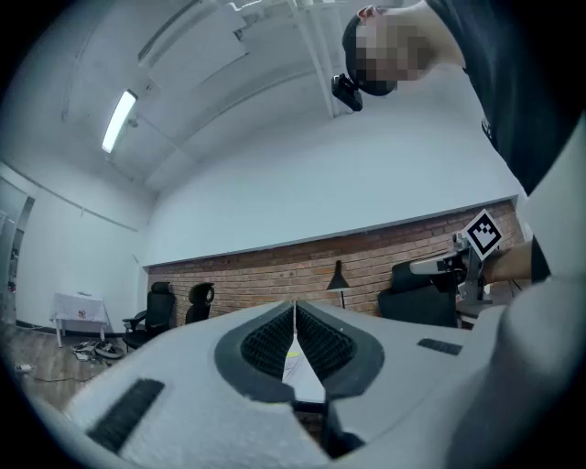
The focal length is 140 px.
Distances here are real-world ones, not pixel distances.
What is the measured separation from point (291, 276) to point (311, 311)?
1.00 m

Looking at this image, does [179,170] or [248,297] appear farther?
[179,170]

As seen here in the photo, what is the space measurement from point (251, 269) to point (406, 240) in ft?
4.24

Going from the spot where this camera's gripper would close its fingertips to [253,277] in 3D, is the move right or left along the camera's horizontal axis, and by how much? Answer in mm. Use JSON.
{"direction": "left", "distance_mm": 357}

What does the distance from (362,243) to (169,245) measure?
2303 millimetres

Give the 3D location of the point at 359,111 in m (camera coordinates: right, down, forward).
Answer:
(0.858, -1.587, 1.332)

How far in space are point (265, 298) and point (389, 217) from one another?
3.670ft

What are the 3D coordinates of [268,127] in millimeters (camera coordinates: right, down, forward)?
(-367, -1596, 1761)

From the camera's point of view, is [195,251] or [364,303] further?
[195,251]

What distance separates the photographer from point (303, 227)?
40.10 inches

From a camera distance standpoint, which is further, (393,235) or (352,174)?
(352,174)

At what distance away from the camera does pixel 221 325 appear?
66mm

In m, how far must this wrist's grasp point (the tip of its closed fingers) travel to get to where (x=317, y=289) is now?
0.93

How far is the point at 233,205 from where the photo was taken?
134.8cm

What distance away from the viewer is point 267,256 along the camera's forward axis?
1.18 m

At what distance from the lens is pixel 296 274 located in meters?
1.05

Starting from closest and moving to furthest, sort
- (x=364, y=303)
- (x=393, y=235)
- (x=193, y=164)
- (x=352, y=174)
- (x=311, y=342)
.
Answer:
(x=311, y=342)
(x=364, y=303)
(x=393, y=235)
(x=352, y=174)
(x=193, y=164)

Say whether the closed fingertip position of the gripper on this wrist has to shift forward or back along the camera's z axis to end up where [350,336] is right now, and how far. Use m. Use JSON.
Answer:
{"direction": "back", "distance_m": 0.054}

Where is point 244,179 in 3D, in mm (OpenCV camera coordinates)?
(-542, -604, 1447)

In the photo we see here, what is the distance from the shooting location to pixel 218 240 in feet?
4.08

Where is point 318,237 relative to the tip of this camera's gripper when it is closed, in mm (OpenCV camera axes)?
(170, -24, 859)

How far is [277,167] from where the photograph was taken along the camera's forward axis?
1.35m

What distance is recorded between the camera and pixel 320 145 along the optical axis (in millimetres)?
1289

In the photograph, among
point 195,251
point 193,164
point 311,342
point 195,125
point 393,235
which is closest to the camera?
point 311,342

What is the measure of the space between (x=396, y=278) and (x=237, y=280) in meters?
1.25

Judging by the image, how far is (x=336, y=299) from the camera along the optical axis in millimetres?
888

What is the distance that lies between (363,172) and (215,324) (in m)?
1.29
